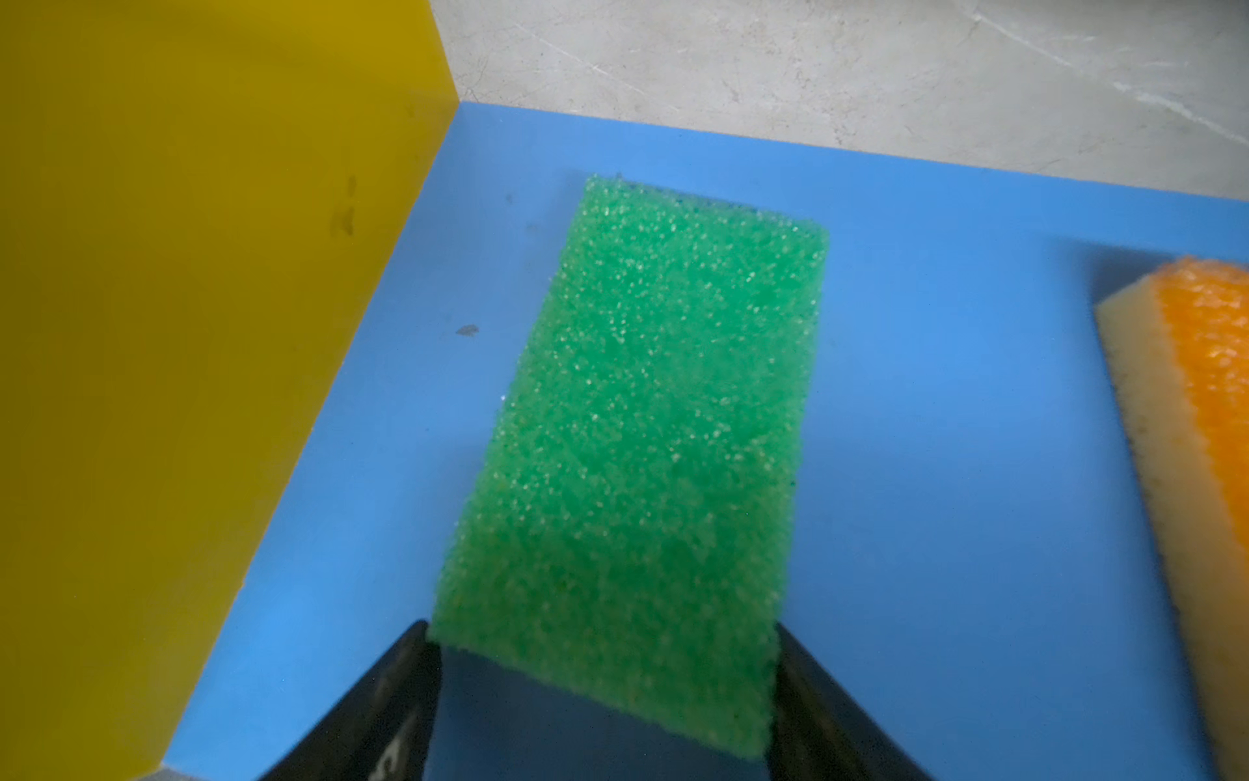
> The blue board at column 978, row 603 doesn't move. Which way, right or left, does the green sponge need to travel in the image to reach it?
A: left
B: right
B
> From this view, does the green sponge appear narrower than 42 mm?
A: Yes
B: No
B
